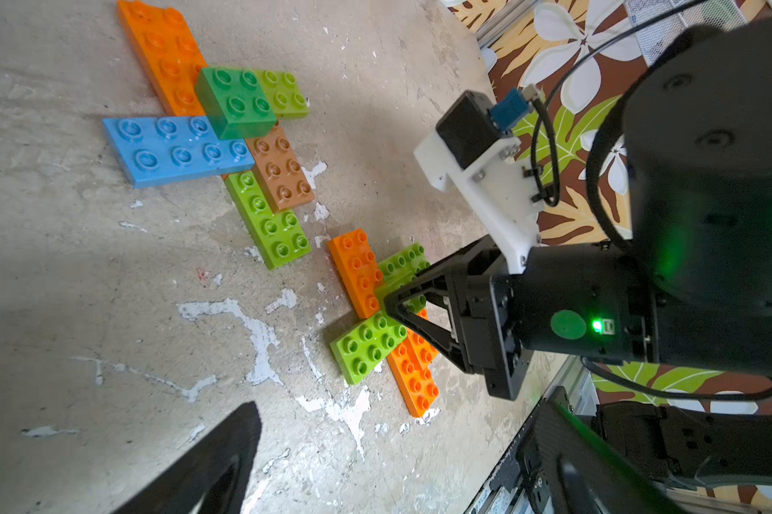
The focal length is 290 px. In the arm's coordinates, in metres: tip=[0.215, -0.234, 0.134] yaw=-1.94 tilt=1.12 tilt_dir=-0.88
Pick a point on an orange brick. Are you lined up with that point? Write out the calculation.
Orange brick: at (162, 40)
Spot straight below the gripper: (257, 410)
Error right in the picture ≈ -0.101 m
Error up in the picture ≈ 0.180 m
Picture right, in the arm's axes = (cos(yaw), sin(yaw)) = (cos(-1.94), sin(-1.94)) = (-0.361, -0.933)
Picture up, in the arm's axes = (-sin(yaw), cos(yaw)) = (0.933, -0.361)
Move = error right × picture right + error up × picture up = -0.101 × (-0.361, -0.933) + 0.180 × (0.933, -0.361) = (0.204, 0.029) m
New position = tip + move = (0.215, -0.234) + (0.204, 0.029) = (0.419, -0.205) m
Length of the move = √(0.204² + 0.029²) = 0.206 m
Lined up (within 0.02 m)? 0.206 ≥ 0.02, so no
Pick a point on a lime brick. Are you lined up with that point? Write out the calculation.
Lime brick: at (280, 240)
Spot straight below the gripper: (257, 410)
Error right in the picture ≈ -0.009 m (measured parallel to the ground, though from here the point appears right of the landing spot)
Error up in the picture ≈ 0.098 m
Picture right, in the arm's axes = (cos(yaw), sin(yaw)) = (cos(-1.94), sin(-1.94)) = (-0.361, -0.933)
Picture up, in the arm's axes = (-sin(yaw), cos(yaw)) = (0.933, -0.361)
Move = error right × picture right + error up × picture up = -0.009 × (-0.361, -0.933) + 0.098 × (0.933, -0.361) = (0.095, -0.027) m
New position = tip + move = (0.215, -0.234) + (0.095, -0.027) = (0.310, -0.261) m
Length of the move = √(0.095² + (-0.027)²) = 0.099 m
Lined up (within 0.02 m)? 0.099 ≥ 0.02, so no
